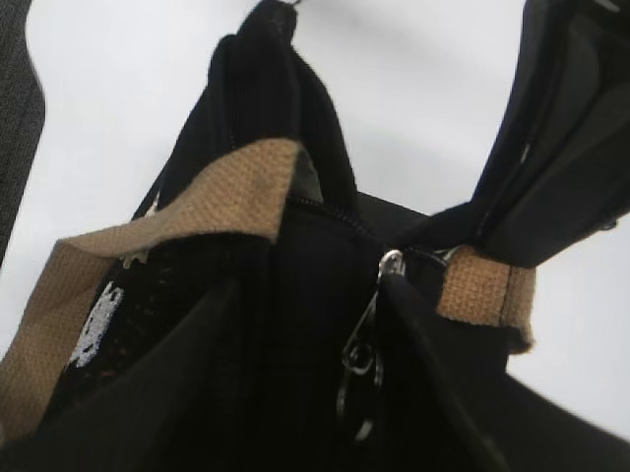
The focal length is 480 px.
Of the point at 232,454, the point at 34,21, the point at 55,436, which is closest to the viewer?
the point at 55,436

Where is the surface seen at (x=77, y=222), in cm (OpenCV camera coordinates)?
(-13.6, 0.2, 27.6)

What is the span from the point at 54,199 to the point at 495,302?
250 mm

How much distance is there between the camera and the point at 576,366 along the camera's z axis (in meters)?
0.408

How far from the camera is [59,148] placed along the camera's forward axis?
27.9 centimetres

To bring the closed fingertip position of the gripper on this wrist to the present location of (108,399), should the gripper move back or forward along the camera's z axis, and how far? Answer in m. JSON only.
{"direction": "back", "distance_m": 0.050}

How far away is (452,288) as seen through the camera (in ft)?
0.378

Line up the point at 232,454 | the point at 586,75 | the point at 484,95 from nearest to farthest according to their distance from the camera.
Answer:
the point at 586,75 → the point at 232,454 → the point at 484,95

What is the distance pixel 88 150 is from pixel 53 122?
0.024m

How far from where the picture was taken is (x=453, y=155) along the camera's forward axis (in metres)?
0.376

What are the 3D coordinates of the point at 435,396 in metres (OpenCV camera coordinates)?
(0.018, 0.028, 0.075)

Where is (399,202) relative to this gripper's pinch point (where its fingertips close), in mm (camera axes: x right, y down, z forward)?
(61, -37, 229)

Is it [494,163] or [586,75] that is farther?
[494,163]

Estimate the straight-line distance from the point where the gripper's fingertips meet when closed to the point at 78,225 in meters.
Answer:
0.207

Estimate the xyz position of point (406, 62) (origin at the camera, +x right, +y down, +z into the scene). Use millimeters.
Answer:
(68, -120, 372)

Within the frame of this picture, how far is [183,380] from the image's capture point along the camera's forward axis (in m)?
0.077

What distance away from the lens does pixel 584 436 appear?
0.061 metres

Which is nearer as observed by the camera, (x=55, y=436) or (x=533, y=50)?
(x=55, y=436)

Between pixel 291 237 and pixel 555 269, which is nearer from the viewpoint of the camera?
pixel 291 237

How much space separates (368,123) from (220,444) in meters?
0.285

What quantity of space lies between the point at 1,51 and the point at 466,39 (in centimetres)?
86.1

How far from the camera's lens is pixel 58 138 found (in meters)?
0.280

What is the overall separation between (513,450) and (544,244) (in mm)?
60

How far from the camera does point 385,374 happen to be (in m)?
0.110

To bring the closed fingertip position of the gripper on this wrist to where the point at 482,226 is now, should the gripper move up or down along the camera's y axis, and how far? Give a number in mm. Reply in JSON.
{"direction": "up", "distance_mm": 24}

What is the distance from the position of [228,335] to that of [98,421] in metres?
0.037

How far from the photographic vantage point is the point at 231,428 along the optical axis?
0.344ft
